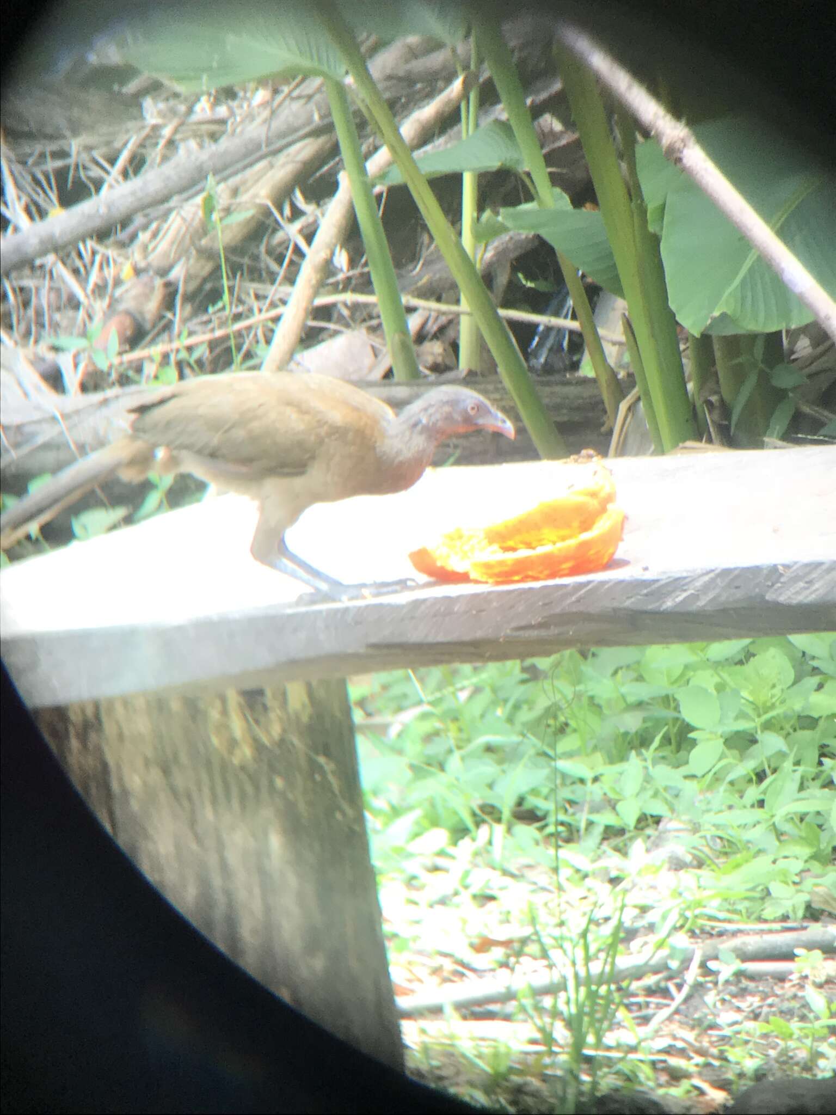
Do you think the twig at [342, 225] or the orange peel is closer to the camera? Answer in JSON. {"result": "orange peel"}
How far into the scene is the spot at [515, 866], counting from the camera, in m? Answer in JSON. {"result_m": 1.26}
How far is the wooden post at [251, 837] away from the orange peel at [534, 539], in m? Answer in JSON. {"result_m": 0.33}
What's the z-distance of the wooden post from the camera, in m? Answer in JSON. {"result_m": 1.17}
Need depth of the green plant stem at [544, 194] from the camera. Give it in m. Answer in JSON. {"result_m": 1.39}
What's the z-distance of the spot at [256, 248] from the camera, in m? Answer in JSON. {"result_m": 1.34}
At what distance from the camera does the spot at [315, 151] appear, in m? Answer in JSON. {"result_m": 1.38}
